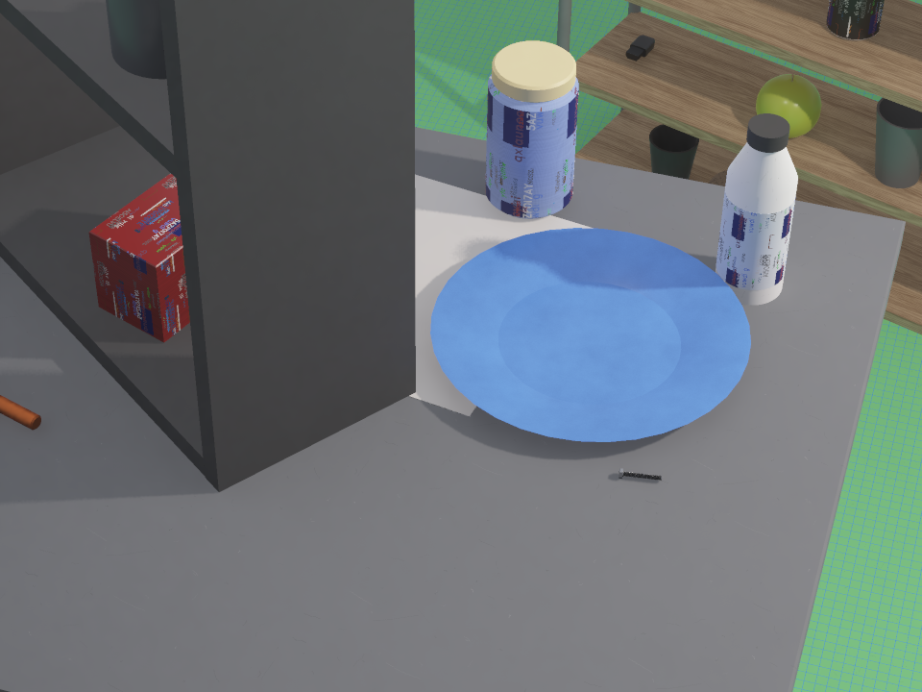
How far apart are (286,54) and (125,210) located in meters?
0.316

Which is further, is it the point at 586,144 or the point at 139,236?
the point at 586,144

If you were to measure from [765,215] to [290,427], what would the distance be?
38.2 cm

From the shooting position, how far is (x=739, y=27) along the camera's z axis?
2.717m

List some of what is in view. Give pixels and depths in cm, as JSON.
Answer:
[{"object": "jar", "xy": [531, 129], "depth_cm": 166.2}, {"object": "bottle", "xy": [758, 212], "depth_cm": 159.6}]

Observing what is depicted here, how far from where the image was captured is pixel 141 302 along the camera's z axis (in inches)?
62.07

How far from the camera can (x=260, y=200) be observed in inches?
53.89

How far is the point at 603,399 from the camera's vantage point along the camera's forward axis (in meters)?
1.571

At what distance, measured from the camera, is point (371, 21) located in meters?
1.342

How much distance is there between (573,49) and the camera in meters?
3.280

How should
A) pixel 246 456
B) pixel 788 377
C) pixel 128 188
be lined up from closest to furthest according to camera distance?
pixel 246 456 < pixel 788 377 < pixel 128 188

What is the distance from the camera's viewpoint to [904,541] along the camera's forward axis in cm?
254.7

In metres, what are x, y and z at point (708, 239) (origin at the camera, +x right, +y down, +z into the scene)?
(0.194, -0.083, 1.713)

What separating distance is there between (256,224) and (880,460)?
1.433 m

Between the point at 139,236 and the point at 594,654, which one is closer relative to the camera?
the point at 594,654

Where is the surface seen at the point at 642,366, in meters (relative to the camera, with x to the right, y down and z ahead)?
(0.133, 0.015, 1.597)

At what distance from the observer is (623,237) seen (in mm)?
1689

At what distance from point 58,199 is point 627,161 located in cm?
145.5
